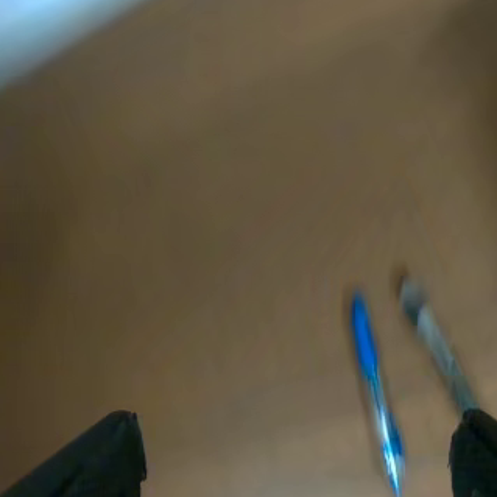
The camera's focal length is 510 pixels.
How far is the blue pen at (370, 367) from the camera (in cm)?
36.1
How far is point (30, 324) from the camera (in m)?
0.449
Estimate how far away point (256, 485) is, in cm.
38.3
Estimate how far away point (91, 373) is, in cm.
42.9
